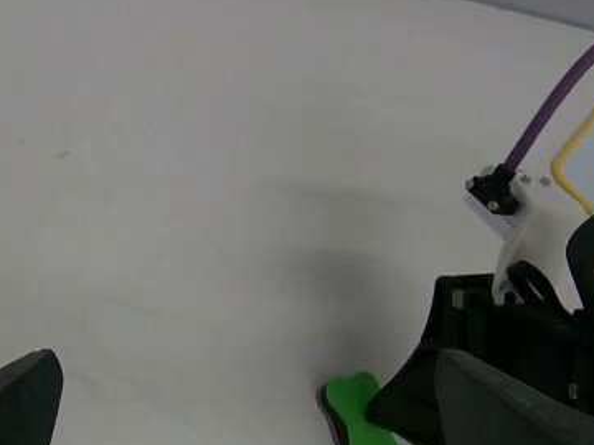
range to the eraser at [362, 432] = 411 mm
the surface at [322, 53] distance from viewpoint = 593 mm
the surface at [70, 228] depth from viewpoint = 426 mm
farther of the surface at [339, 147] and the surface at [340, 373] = The surface at [339, 147]
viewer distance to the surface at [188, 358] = 408 mm
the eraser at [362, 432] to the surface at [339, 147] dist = 237 mm
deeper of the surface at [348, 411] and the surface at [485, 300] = The surface at [348, 411]
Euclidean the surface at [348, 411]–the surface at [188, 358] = 110 mm
